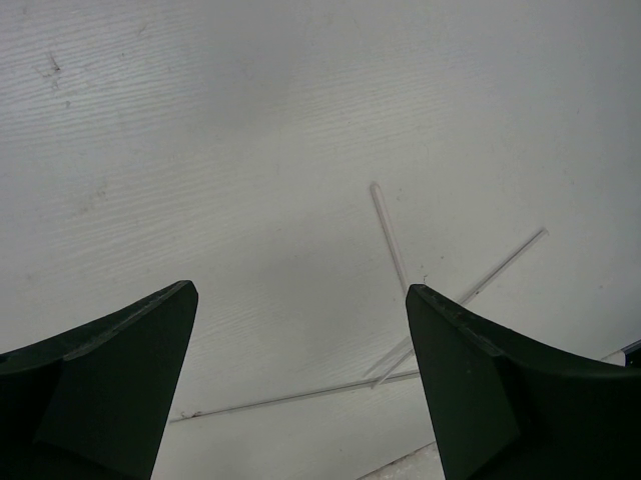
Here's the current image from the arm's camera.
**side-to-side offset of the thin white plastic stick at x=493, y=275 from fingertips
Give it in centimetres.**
17.7 centimetres to the right.

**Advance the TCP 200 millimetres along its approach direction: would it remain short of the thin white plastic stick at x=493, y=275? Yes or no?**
No.

